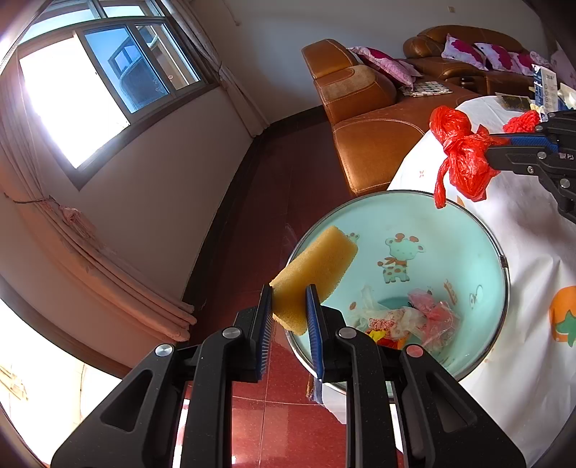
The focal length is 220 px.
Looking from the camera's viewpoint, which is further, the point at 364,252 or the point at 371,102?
the point at 371,102

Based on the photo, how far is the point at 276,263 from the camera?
44.70 inches

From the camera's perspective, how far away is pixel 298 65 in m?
1.92

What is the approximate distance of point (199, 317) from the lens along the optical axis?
106.1 cm

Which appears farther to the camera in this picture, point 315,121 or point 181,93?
point 315,121

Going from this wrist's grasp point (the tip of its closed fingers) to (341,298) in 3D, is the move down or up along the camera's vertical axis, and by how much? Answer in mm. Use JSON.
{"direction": "down", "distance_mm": 60}

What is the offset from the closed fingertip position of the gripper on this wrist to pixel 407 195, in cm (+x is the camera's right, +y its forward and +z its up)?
(13.7, 9.7, 8.2)

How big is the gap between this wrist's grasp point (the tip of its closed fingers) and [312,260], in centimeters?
2.6

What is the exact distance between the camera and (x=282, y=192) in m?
1.58

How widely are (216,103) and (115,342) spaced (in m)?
2.04

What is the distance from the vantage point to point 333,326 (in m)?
0.09

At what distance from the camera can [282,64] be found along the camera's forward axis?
1.91 metres

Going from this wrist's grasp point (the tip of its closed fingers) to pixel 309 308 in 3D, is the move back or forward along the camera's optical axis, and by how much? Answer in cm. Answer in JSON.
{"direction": "back", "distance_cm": 3.0}

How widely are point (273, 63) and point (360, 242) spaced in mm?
2514

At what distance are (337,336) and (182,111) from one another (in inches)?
68.74

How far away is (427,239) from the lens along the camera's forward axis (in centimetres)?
25.1

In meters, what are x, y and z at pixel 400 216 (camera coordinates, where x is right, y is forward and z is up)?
(0.140, 0.253, 0.025)

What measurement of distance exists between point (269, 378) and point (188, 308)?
0.47 metres

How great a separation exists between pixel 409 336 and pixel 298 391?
0.57 meters

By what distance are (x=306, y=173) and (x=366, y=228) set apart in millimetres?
1409

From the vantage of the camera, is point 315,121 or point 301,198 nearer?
point 301,198

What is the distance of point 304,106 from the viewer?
226.5 cm

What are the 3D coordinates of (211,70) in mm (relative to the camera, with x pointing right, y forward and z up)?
(-786, 1699, 1700)

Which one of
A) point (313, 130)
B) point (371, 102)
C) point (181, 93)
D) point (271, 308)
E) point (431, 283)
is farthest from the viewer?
point (313, 130)

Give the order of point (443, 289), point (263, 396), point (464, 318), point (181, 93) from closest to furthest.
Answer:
point (464, 318) → point (443, 289) → point (263, 396) → point (181, 93)

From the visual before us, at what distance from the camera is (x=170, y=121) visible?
3.887 feet

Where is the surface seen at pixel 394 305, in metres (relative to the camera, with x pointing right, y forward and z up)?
(0.192, 0.356, -0.123)
